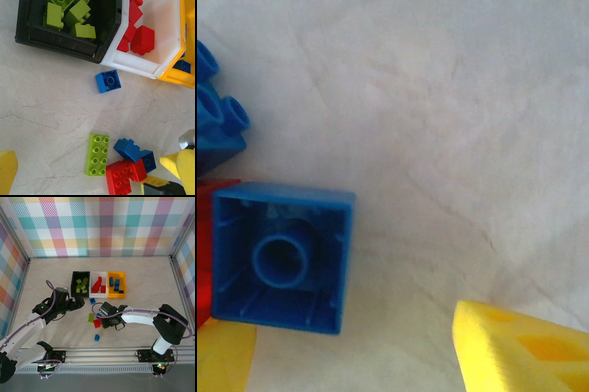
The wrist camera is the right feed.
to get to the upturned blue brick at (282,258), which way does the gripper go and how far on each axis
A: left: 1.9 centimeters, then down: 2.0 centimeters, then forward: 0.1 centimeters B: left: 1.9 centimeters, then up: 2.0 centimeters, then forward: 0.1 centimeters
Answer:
B
